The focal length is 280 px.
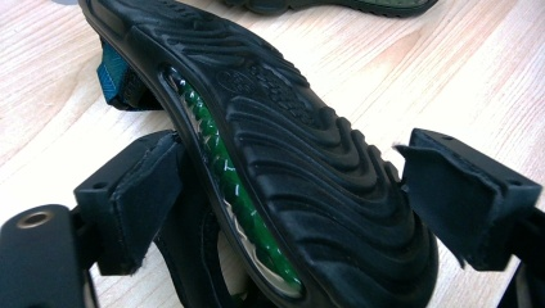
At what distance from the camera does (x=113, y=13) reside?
10.1 centimetres

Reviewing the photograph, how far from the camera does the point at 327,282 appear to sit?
0.07 meters

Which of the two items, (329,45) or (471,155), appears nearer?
(471,155)

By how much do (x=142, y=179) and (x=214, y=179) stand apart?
2.4 centimetres

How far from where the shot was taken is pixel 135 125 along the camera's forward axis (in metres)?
0.16

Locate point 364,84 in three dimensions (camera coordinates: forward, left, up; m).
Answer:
(0.178, -0.060, 0.045)

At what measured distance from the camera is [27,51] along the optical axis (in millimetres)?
175

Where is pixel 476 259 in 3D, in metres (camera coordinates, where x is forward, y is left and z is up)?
(0.070, -0.052, -0.027)

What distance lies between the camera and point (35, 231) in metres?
0.06

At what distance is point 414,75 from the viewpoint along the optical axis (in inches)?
7.20

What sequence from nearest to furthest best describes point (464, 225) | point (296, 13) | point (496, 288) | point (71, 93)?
1. point (464, 225)
2. point (496, 288)
3. point (71, 93)
4. point (296, 13)

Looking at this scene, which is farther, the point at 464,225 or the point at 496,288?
the point at 496,288

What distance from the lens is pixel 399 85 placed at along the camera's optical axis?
17.9 cm

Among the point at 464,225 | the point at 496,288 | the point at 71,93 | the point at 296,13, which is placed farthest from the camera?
the point at 296,13

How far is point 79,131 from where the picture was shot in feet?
0.51

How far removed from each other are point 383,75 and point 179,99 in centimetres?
13.9

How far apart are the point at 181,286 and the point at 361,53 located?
173mm

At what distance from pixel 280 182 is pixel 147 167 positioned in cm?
3.8

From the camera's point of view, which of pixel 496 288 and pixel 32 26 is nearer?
pixel 496 288

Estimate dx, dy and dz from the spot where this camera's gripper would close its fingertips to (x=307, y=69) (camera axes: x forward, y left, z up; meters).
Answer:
(0.068, -0.013, 0.061)

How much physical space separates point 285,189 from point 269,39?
0.452 feet

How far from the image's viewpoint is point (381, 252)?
84 mm

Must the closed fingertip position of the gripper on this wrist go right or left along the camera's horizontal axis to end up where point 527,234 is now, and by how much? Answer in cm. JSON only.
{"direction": "right", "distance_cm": 4.7}

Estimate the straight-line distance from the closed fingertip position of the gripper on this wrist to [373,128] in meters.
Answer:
0.08

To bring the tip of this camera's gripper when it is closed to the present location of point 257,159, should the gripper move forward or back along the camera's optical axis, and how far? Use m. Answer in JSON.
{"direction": "back", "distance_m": 0.027}

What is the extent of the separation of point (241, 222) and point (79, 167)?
0.373 ft

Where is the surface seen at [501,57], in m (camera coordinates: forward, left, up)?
(0.193, -0.162, 0.068)
